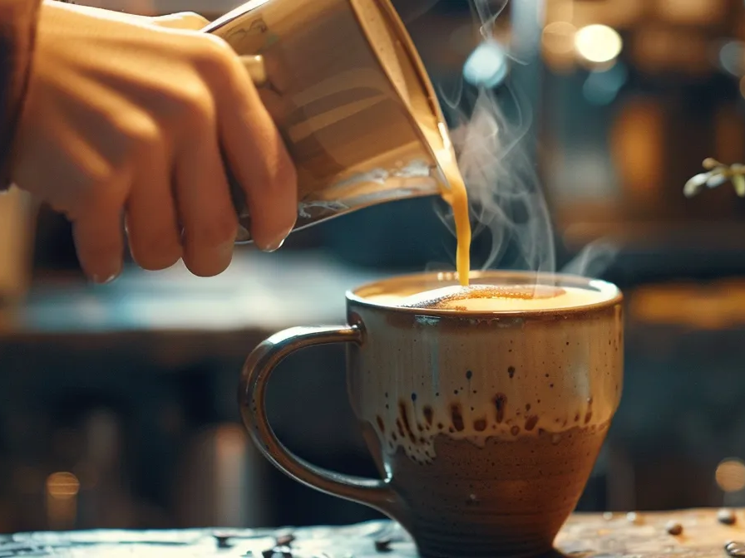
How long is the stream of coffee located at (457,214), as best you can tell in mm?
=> 45 millimetres
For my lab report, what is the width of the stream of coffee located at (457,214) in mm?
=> 6 millimetres
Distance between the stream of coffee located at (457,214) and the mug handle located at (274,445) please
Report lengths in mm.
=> 109 millimetres
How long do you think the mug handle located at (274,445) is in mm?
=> 69 millimetres
